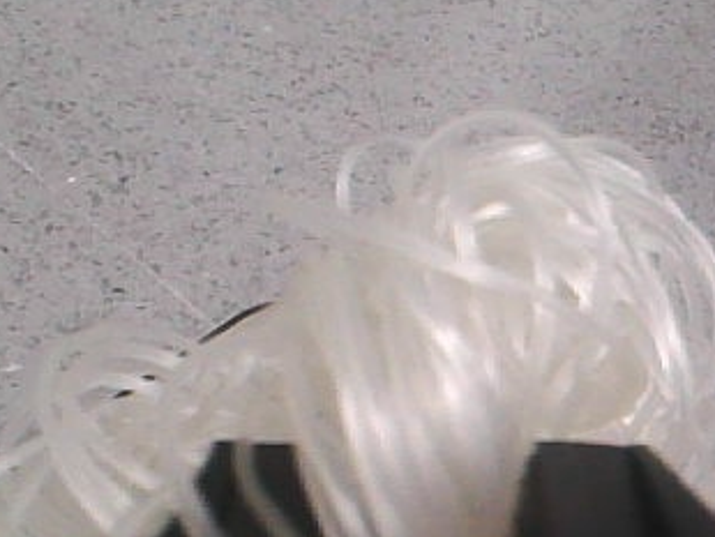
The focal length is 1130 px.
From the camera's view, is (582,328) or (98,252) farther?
(98,252)

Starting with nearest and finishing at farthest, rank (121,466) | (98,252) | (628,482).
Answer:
(628,482)
(121,466)
(98,252)

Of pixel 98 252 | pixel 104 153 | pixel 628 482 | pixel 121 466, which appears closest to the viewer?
pixel 628 482

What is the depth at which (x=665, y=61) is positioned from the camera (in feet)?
1.233

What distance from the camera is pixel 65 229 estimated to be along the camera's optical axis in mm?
280

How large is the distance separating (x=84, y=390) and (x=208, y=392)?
0.081 meters

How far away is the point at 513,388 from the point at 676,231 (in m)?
0.207

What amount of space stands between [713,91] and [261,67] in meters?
0.151

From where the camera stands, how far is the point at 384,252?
0.425 ft

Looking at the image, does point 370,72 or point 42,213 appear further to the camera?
point 370,72

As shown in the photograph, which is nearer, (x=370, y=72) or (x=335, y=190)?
(x=335, y=190)

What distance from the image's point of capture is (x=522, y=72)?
357 millimetres

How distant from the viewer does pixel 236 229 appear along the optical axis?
0.291 meters

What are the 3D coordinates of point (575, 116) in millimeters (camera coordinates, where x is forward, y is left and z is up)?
(347, -68, 47)

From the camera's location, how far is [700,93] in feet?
1.208

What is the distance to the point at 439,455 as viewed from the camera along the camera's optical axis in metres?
0.111

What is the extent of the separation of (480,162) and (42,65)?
0.190 meters

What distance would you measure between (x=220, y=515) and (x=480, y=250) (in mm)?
55

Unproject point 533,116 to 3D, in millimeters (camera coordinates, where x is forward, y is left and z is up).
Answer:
(343, -54, 47)

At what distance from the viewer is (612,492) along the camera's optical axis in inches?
4.02

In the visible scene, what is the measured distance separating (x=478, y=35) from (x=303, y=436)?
0.896 feet

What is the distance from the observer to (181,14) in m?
0.341

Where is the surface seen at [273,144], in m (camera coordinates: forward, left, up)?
(0.313, 0.023, 0.034)
